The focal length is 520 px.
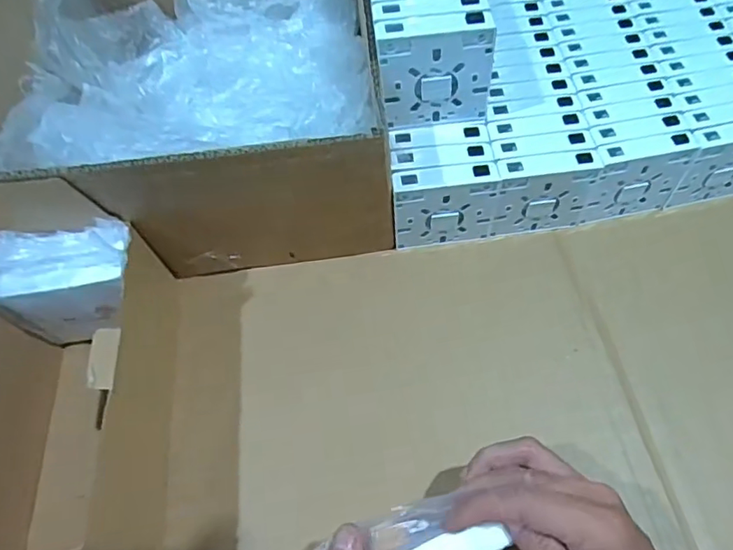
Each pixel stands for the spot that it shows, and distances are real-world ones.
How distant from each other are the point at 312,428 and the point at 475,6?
0.350 meters

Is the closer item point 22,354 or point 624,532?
point 624,532

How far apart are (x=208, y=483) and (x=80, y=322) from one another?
0.153m

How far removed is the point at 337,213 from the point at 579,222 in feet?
0.753

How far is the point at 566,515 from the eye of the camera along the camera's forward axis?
0.254m

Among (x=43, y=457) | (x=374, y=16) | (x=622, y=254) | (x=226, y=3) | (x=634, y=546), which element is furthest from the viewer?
(x=226, y=3)

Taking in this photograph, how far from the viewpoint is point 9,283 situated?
372mm

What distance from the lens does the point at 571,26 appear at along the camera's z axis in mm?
479

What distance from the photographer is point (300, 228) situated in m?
0.443

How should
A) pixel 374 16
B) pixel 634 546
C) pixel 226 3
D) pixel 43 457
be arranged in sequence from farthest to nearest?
1. pixel 226 3
2. pixel 43 457
3. pixel 374 16
4. pixel 634 546

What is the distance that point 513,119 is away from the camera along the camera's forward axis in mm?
433

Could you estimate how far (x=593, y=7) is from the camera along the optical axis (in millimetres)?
492

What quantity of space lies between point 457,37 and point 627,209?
0.774 feet

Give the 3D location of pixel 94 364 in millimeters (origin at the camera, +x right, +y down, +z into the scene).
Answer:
(-165, 55, 341)

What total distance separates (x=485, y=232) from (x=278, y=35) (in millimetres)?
289

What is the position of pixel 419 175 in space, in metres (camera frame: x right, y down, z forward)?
(0.043, -0.079, 0.410)

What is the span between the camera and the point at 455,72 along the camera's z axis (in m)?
0.388

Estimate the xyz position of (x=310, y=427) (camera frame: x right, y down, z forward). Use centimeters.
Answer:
(-4.5, 12.6, 43.9)

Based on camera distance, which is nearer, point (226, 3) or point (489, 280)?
point (489, 280)

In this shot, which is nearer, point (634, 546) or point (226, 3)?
point (634, 546)

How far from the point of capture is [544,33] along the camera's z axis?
0.474 meters

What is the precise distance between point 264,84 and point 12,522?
0.402 m

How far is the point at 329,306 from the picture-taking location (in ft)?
1.566
